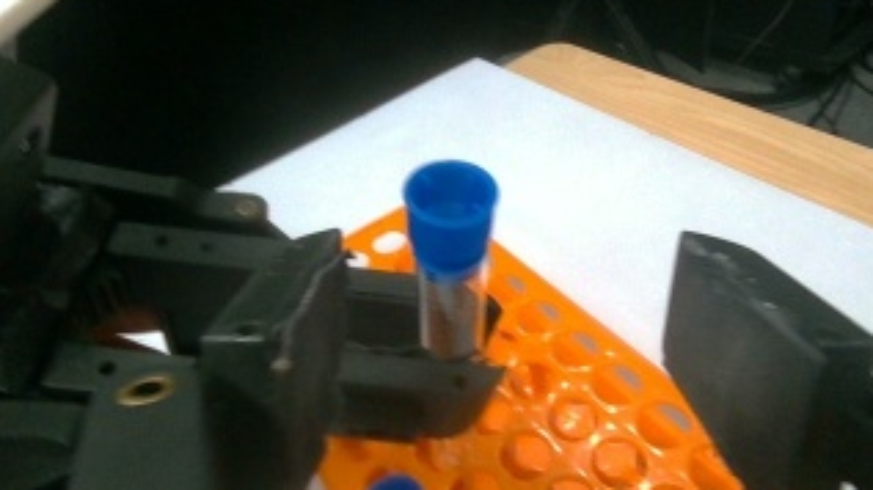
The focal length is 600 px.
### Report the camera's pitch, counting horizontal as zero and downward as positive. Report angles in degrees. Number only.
41

